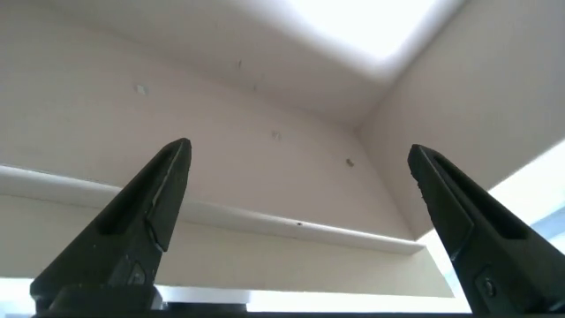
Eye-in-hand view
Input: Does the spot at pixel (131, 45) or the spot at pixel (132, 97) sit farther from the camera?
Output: The spot at pixel (131, 45)
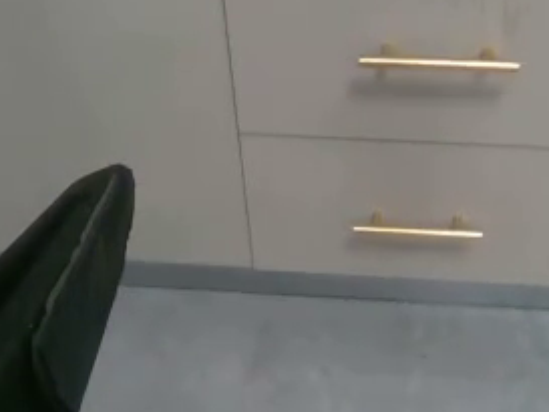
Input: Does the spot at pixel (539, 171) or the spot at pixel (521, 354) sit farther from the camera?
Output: The spot at pixel (521, 354)
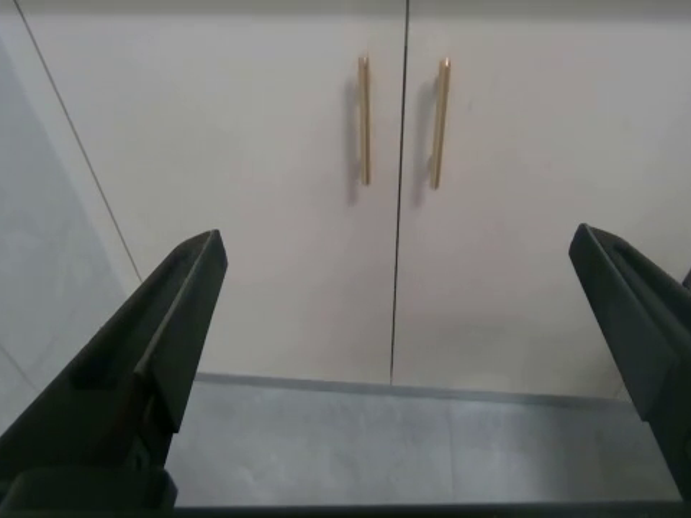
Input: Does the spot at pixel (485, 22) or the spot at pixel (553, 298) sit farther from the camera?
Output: The spot at pixel (553, 298)
